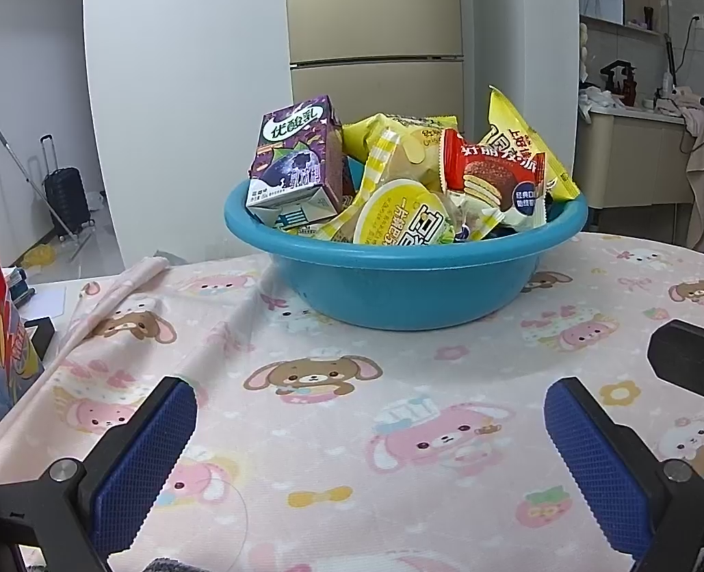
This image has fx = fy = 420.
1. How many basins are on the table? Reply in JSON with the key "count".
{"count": 1}
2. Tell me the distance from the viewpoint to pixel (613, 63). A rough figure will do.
About 1463 millimetres.
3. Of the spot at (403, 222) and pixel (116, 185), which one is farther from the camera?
That's pixel (116, 185).
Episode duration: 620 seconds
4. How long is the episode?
620 seconds
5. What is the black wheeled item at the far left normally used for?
It is a suitcase, used for carrying belongings when travelling.
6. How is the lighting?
Bright and fairly even
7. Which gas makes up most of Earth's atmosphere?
Nitrogen
